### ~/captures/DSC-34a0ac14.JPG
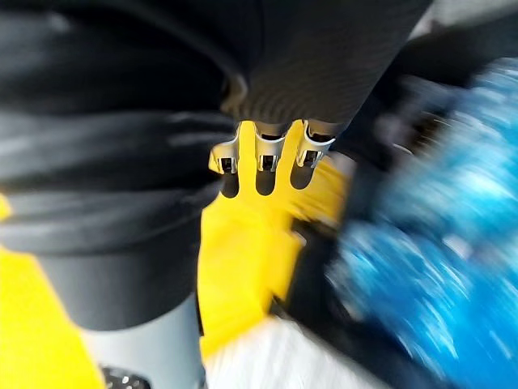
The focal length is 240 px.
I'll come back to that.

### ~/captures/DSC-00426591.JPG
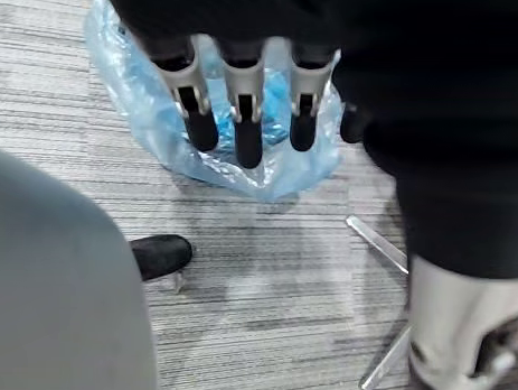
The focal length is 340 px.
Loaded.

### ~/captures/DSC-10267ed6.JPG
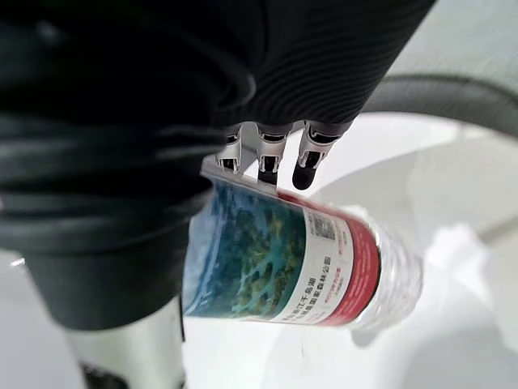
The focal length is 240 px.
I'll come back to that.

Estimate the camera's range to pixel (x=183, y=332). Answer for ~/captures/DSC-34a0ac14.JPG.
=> 72 mm
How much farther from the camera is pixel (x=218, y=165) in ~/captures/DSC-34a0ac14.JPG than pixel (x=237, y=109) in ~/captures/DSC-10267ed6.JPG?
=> 72 mm
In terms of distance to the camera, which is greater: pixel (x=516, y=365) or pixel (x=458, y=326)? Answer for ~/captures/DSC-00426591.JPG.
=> pixel (x=516, y=365)
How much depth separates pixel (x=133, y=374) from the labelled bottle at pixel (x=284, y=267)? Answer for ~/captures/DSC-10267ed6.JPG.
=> 29 mm
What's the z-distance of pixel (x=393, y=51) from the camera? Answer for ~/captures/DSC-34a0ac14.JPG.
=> 62 mm
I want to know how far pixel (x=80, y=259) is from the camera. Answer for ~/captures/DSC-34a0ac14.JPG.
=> 53 mm
